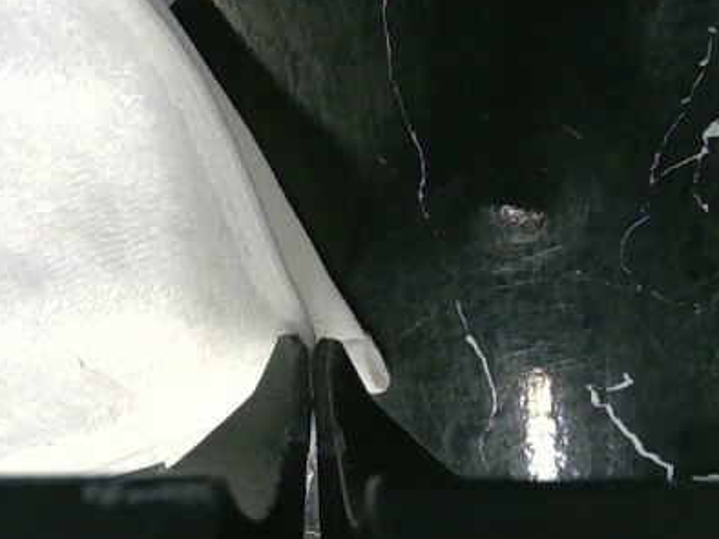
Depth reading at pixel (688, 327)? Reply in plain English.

The picture puts pixel (688, 327) at a depth of 161 mm.

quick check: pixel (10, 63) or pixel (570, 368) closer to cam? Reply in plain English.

Comparing pixel (10, 63) with pixel (570, 368), the nearer to the camera is pixel (10, 63).

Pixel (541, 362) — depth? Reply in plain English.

Pixel (541, 362) has a depth from the camera of 171 mm.

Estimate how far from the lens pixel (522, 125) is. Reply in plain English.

The camera is separated from pixel (522, 125) by 141 mm.

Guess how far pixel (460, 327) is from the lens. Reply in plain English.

As far as I can tell, pixel (460, 327) is 169 mm from the camera.

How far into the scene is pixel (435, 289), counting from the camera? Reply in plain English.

As far as I can tell, pixel (435, 289) is 164 mm from the camera.

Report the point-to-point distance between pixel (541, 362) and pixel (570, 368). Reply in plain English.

The Euclidean distance from pixel (541, 362) to pixel (570, 368) measures 7 mm.

